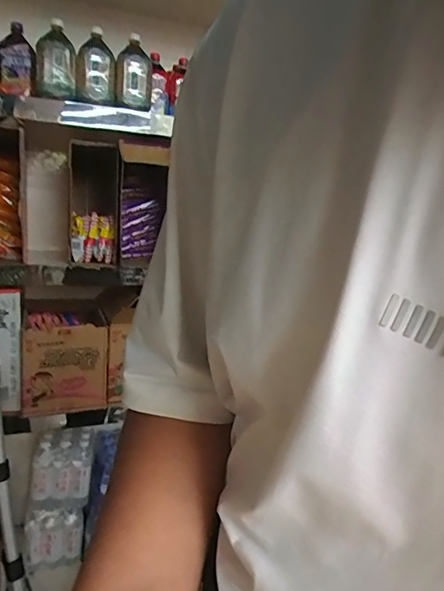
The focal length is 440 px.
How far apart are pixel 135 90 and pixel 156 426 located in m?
1.13

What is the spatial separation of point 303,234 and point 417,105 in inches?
2.65

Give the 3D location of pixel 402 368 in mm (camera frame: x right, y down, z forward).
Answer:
(73, 30, 179)

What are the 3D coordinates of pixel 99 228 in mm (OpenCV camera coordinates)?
(-351, -193, 1272)

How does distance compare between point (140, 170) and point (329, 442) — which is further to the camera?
point (140, 170)

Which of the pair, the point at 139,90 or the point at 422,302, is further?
the point at 139,90

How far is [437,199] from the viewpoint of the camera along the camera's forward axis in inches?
6.56

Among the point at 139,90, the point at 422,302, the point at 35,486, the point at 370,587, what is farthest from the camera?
the point at 35,486

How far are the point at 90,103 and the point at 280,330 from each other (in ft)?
3.81

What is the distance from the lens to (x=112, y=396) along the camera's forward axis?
4.317 feet

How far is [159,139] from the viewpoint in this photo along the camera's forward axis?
4.094ft

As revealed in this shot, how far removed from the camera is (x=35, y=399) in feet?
4.00

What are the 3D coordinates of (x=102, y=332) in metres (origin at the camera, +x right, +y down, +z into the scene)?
(-0.337, 0.104, 1.254)

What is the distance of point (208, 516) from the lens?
28.8 centimetres

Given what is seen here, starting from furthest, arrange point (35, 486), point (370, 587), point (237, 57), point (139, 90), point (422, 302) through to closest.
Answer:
1. point (35, 486)
2. point (139, 90)
3. point (237, 57)
4. point (370, 587)
5. point (422, 302)

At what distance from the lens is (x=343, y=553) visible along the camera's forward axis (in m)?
0.21

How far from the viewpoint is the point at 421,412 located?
0.579ft

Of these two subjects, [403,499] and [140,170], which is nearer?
[403,499]

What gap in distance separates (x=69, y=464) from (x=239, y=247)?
146.5cm

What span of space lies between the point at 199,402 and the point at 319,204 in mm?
186

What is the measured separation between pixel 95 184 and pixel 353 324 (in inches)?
46.75

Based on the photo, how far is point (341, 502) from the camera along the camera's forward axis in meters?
0.20

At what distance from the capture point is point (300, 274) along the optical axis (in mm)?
205
